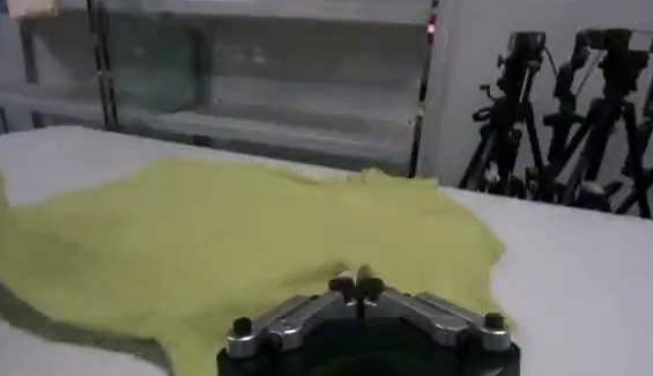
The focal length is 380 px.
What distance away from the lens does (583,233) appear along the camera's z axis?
1.523 ft

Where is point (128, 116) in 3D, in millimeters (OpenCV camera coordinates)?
(-646, -233, 1292)

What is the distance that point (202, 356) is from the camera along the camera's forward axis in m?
0.264

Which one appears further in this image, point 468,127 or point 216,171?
point 468,127

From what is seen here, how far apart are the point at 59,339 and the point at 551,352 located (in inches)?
14.47

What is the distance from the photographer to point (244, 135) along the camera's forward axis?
1.217 metres

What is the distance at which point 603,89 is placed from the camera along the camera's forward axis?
3.453 ft

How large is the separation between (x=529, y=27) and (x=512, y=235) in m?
1.204

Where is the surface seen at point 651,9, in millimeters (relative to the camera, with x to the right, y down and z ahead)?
(1089, -596, 1241)

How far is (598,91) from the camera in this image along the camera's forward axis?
112.0cm

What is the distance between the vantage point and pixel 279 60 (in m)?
1.506

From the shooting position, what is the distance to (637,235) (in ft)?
1.519

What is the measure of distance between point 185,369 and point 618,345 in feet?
1.072

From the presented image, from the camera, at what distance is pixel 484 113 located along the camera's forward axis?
1.239 meters

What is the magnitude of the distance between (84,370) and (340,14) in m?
0.985

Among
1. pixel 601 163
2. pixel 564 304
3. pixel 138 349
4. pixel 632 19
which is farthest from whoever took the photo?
pixel 632 19

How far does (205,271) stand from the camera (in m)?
0.358

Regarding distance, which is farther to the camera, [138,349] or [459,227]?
[459,227]

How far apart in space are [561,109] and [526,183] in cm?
23.0

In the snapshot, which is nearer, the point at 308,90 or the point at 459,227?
the point at 459,227

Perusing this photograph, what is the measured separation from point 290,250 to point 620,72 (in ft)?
3.558

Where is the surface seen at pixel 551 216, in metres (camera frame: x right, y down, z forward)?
(0.309, 0.040, 0.506)

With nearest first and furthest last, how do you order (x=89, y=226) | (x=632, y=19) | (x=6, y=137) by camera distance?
(x=89, y=226) → (x=6, y=137) → (x=632, y=19)
